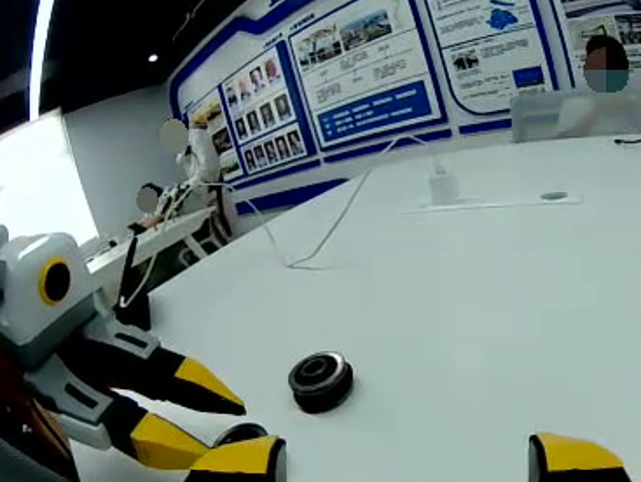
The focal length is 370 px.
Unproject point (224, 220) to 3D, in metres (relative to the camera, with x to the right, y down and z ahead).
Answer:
(-0.655, -0.139, 2.445)

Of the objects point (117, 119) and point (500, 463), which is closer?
point (500, 463)

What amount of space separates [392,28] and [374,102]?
0.565m

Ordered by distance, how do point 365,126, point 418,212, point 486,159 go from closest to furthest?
point 418,212 < point 486,159 < point 365,126

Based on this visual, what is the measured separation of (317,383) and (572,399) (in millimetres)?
150

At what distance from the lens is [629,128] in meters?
0.730

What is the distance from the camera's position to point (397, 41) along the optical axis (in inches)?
86.70

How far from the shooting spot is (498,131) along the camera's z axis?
202.1 centimetres

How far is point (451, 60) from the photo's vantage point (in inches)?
79.40

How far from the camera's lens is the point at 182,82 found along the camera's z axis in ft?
13.400

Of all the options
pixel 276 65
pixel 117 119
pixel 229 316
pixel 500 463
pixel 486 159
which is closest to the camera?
pixel 500 463

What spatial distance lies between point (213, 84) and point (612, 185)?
4.001 meters

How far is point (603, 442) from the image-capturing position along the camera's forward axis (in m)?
0.110

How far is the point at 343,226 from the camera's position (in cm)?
65.5

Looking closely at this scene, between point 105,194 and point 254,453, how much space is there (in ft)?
15.001

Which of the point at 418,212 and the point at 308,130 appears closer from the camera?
the point at 418,212

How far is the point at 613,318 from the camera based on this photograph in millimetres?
180

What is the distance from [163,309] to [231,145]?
359.5 centimetres

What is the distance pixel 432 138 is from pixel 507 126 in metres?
0.539

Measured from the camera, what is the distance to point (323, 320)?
1.112 feet

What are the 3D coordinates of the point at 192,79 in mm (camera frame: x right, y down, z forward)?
(-1588, -1880, 3907)

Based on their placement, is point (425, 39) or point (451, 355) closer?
point (451, 355)

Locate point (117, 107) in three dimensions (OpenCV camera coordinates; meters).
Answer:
(-2.648, -1.672, 3.963)
